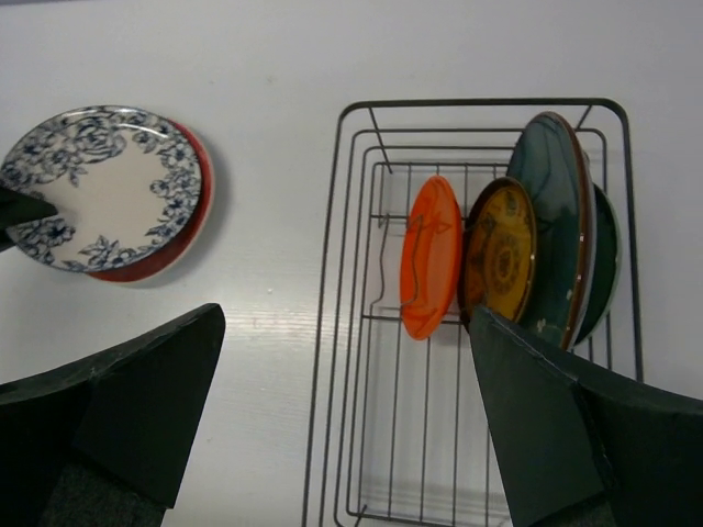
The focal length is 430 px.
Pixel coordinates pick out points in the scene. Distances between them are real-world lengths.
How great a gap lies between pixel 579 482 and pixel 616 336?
0.41 metres

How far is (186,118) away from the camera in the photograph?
0.56 metres

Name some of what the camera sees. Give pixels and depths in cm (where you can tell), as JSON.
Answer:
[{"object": "dark teal plate", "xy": [555, 210]}, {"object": "amber-patterned plate", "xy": [500, 253]}, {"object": "orange plate", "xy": [431, 258], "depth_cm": 37.7}]

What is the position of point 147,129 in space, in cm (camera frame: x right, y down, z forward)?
(-26.4, -16.3, 52.9)

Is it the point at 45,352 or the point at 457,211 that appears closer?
the point at 457,211

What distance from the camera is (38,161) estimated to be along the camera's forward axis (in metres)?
0.53

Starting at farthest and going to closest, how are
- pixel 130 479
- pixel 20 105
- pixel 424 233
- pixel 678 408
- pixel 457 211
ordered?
pixel 20 105, pixel 424 233, pixel 457 211, pixel 130 479, pixel 678 408

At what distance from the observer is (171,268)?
52.0cm

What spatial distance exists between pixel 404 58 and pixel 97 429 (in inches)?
21.17

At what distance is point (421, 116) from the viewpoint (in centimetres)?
50.6

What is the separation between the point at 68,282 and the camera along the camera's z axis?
539 millimetres

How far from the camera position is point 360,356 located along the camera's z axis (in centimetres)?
46.1

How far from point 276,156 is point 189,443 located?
44.6 centimetres

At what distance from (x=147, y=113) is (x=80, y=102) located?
0.486ft

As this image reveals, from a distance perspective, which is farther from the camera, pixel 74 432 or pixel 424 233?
pixel 424 233

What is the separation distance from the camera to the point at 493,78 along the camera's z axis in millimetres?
502

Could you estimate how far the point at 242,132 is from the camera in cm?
54.3

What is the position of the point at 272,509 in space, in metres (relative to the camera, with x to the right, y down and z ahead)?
(-0.092, 0.260, 0.444)
